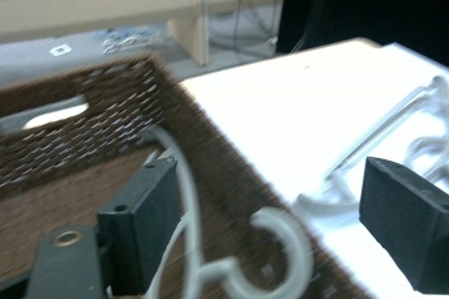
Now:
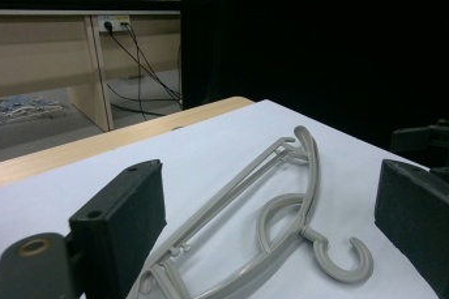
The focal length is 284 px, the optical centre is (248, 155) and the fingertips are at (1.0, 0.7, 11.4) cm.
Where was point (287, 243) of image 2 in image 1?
[433, 174]
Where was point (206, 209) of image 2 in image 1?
[365, 138]
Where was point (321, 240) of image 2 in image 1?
out of view
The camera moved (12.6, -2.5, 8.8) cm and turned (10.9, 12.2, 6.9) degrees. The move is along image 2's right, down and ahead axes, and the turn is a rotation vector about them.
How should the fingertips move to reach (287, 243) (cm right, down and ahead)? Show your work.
Match in image 1: (433, 174)
Lens distortion: small
Corrected for the turn = (433, 174) rotated by (-10.9, -12.2, -6.9) degrees = (363, 207)
Disparity in x = 363 - 287 = 76 px
Pixels from centre = 363 - 248 = 115 px
Depth = (focal length * move right - pixels from centre * move ahead) / disparity = (284 * 12.6 - 115 * 8.8) / 76 = (3578.4 - 1012) / 76 = 2566.4 / 76 = 33.8 cm
Right of the camera = (x - centre x) * depth / focal length = (287 - 248) * 33.8 / 284 = 4.6 cm
Down from the camera = (y - centre y) * depth / focal length = (243 - 155) * 33.8 / 284 = 10.5 cm
From the fingertips = (right, down, depth) - fingertips = (4.6, 10.5, 33.8) - (1.0, 0.7, 11.4) = (3.6, 9.8, 22.4) cm
If I closed now, would that point be between the fingertips? no
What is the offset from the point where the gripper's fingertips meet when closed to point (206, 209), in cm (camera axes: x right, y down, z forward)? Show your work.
Match in image 1: (365, 138)
Lens distortion: small
Corrected for the turn = (365, 138) rotated by (-10.9, -12.2, -6.9) degrees = (300, 182)
Disparity in x = 300 - 206 = 94 px
Pixels from centre = 300 - 248 = 52 px
Depth = (focal length * move right - pixels from centre * move ahead) / disparity = (284 * 12.6 - 52 * 8.8) / 94 = (3578.4 - 457.6) / 94 = 3120.8 / 94 = 33.2 cm
Right of the camera = (x - centre x) * depth / focal length = (206 - 248) * 33.2 / 284 = -4.9 cm
Down from the camera = (y - centre y) * depth / focal length = (209 - 155) * 33.2 / 284 = 6.3 cm
From the fingertips = (right, down, depth) - fingertips = (-4.9, 6.3, 33.2) - (1.0, 0.7, 11.4) = (-5.9, 5.6, 21.8) cm
If I closed now, would that point be between the fingertips? no
